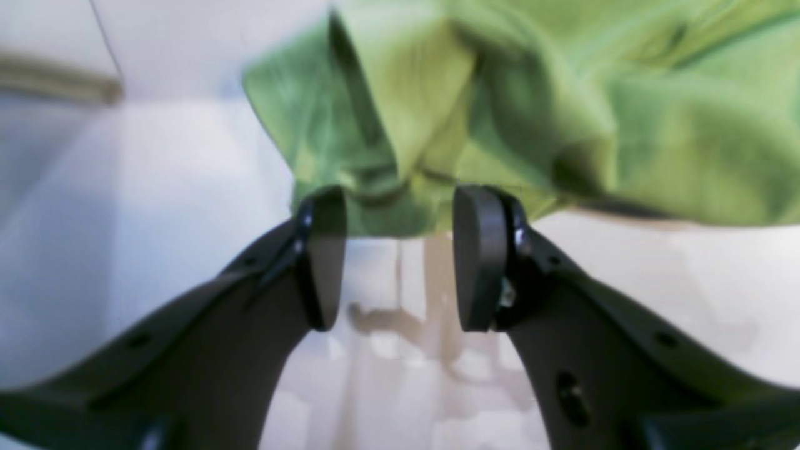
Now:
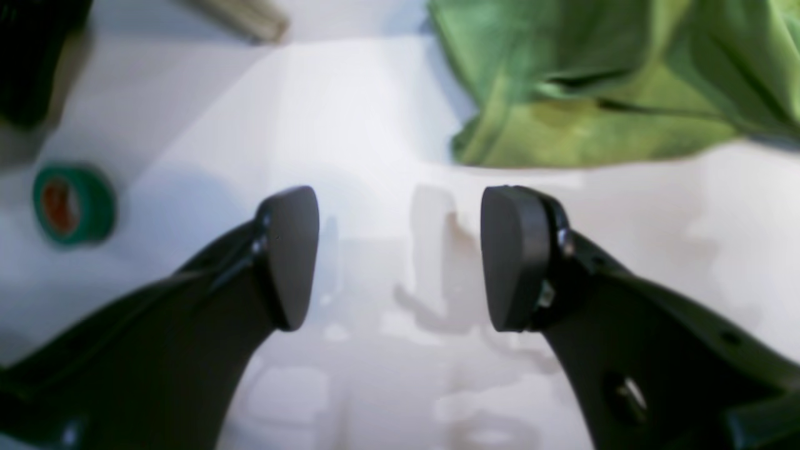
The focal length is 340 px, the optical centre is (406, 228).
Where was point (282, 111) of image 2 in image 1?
[120, 175]
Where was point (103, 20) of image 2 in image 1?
out of view
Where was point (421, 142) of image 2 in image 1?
[264, 209]
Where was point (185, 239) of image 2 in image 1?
[26, 310]
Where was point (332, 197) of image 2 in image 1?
[176, 266]
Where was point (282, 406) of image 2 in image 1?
out of view
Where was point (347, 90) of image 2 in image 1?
[186, 155]
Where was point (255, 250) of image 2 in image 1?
on the gripper
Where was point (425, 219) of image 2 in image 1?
hidden
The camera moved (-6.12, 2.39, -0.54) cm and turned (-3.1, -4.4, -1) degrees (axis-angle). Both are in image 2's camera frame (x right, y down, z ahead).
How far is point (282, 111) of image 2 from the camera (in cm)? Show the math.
Match in image 1: (120, 175)
Lens distortion: small
With the camera's turn undone = (120, 175) rotated by (3.1, 4.4, 1) degrees = (160, 155)
Parallax in x = 160 - 282 = -122 px
Pixels from centre = 160 - 406 = -246 px
Depth = (focal length * move right - pixels from centre * move ahead) / parallax = (340 * (-6.12) - (-246) * (-0.54)) / (-122) = (-2080.8 - 132.84) / (-122) = -2213.64 / (-122) = 18.1 cm
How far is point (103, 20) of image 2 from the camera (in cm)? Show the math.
Match in image 1: out of view, so can't triangulate
Depth by eye: about 18.9 cm
